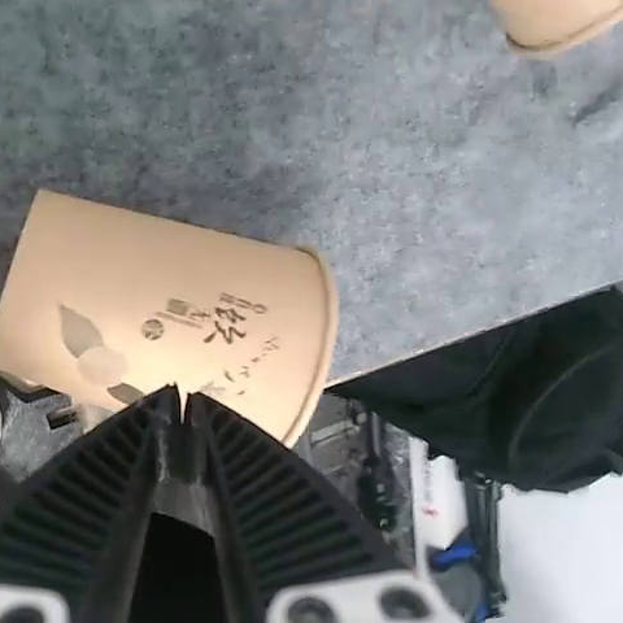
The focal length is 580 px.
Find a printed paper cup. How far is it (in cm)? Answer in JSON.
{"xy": [165, 318], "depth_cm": 16.2}
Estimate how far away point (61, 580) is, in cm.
8.0
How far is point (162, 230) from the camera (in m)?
0.172
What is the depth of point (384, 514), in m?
1.146
